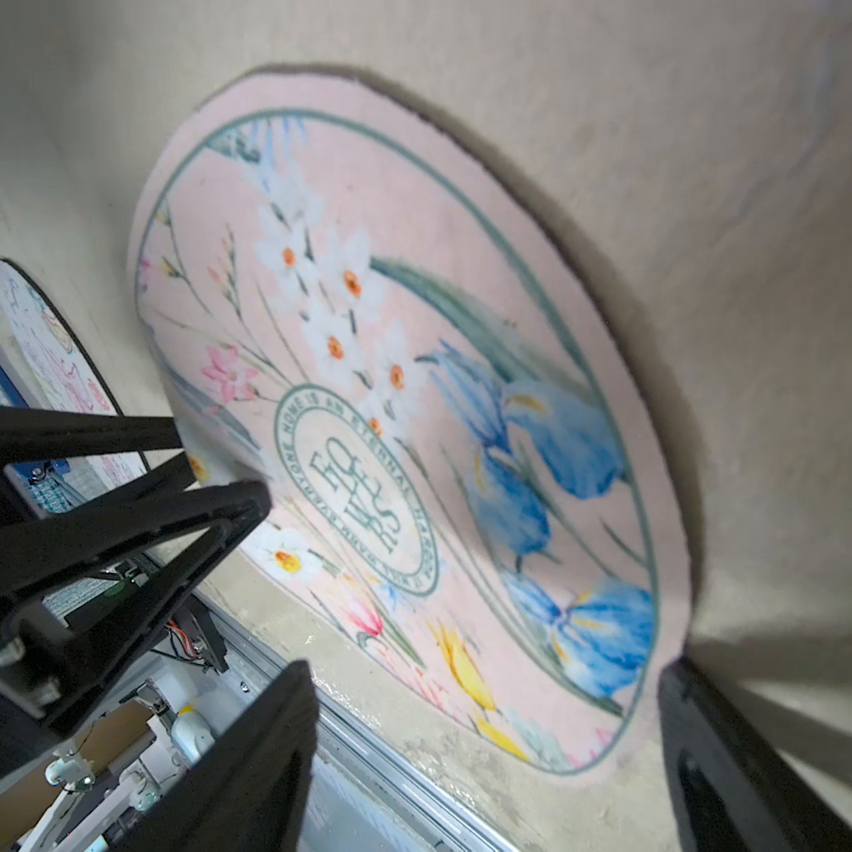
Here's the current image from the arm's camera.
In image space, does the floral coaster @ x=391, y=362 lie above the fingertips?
Yes.
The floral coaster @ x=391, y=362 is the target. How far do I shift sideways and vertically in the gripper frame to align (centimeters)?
Move the gripper 2.1 cm to the left and 5.4 cm up.
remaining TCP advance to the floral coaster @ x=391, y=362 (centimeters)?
3.1 cm in the pointing direction.
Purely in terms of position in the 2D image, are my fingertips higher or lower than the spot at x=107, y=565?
In the 2D image, the fingertips appear lower than the spot at x=107, y=565.
